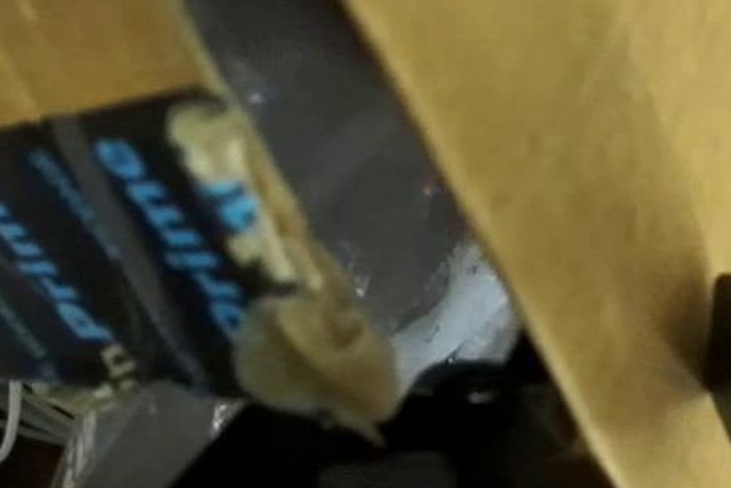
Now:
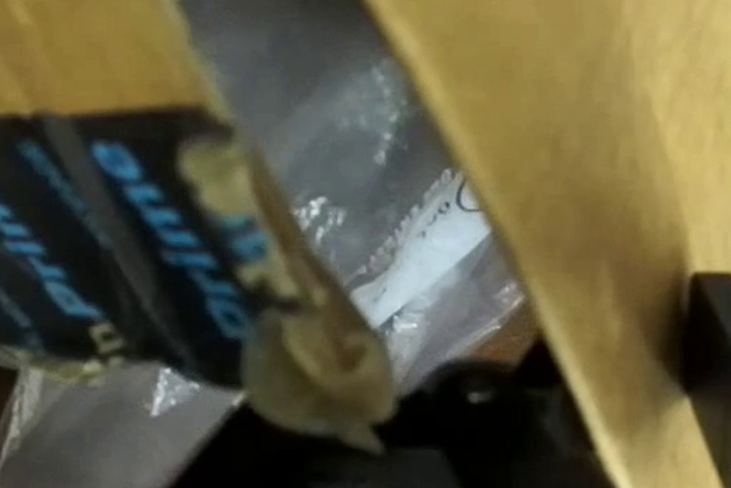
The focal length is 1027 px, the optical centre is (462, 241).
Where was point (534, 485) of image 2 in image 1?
on the gripper
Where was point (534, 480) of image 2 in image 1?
on the gripper
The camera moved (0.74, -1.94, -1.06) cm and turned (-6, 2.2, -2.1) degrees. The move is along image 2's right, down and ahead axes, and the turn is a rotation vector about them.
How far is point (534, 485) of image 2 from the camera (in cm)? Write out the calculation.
In image 1: it moves with the camera, so can't triangulate
Estimated depth ≈ 9.9 cm
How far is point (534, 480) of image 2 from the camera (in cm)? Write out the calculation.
In image 1: it moves with the camera, so can't triangulate
Estimated depth ≈ 10.0 cm
